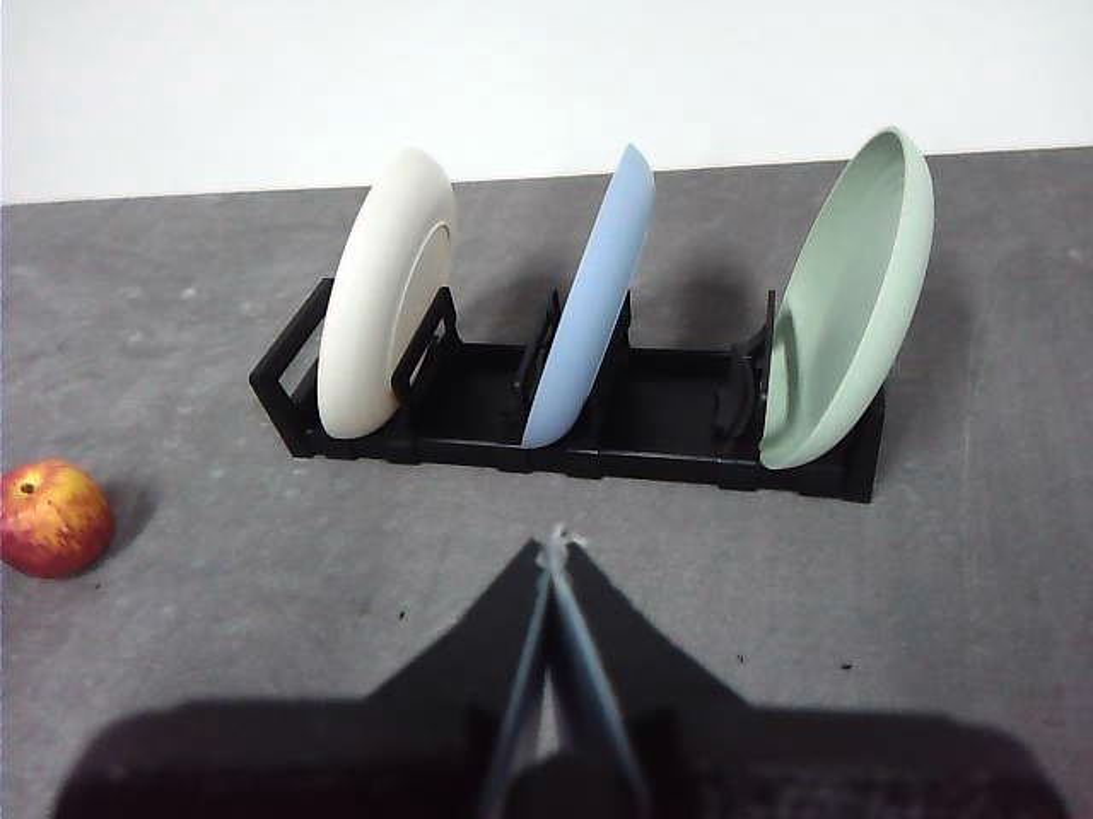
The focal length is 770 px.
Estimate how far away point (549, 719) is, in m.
0.395
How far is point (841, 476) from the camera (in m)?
0.461
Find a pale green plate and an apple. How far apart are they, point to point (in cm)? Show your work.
Pale green plate: pixel (856, 282), depth ≈ 45.6 cm
Apple: pixel (55, 519), depth ≈ 48.2 cm
Difference in the image plane ≈ 51.0 cm
Depth difference = 48.2 − 45.6 = 2.6 cm
Straight-line distance = √(difference in the image plane² + depth difference²) = √(51.0² + 2.6²) = 51.1 cm
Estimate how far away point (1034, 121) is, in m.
0.692
